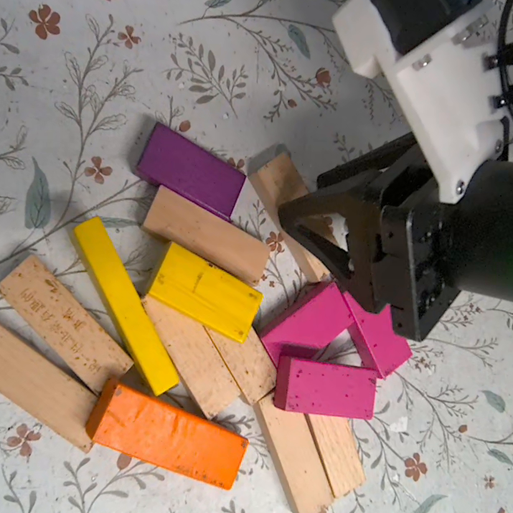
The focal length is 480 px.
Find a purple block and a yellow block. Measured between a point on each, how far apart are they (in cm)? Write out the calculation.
Purple block: at (175, 163), depth ~ 26.9 cm
Yellow block: at (194, 286), depth ~ 25.5 cm
Difference across the image ~ 6.5 cm
Depth difference = 26.9 - 25.5 = 1.4 cm
Distance = sqrt(difference across the image**2 + depth difference**2) = sqrt(6.5**2 + 1.4**2) = 6.6 cm
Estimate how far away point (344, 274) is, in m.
0.251
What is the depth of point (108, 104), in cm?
27.2
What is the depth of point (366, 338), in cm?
30.5
